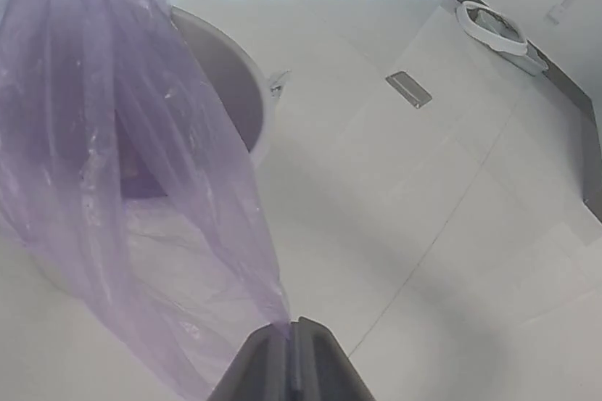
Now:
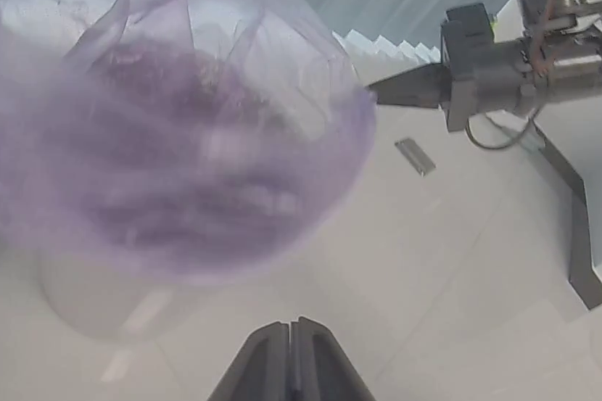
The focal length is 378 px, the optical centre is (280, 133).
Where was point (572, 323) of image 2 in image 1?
[591, 245]
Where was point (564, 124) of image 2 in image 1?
[565, 45]
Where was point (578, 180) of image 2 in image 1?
[586, 100]
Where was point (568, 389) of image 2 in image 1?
[591, 311]
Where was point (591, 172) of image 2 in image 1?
[598, 91]
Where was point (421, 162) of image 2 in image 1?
[416, 95]
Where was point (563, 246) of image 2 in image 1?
[576, 168]
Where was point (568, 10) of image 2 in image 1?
moved
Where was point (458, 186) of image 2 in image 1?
[459, 116]
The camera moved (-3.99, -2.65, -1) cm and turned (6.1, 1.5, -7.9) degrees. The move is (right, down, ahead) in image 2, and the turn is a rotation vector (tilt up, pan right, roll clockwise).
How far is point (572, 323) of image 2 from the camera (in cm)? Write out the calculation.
Same point in image 1: (591, 245)
Lens distortion: too large to triangulate
Depth by eye ≈ 82.9 cm
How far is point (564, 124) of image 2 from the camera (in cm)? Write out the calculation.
Same point in image 1: (565, 45)
Lens distortion: too large to triangulate
Depth by eye ≈ 182.1 cm
